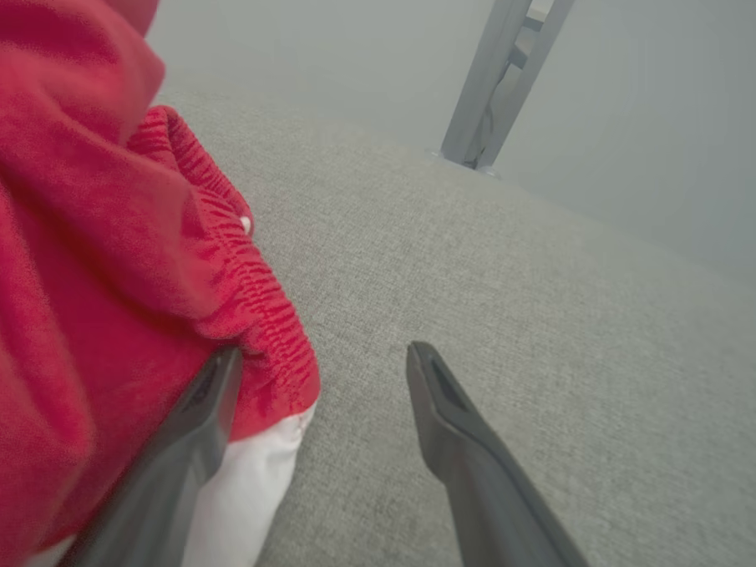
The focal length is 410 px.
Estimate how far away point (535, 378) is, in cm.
15.3
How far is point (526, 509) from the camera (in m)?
0.063
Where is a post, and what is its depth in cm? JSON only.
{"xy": [493, 77], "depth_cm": 47.6}
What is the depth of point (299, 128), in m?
0.271
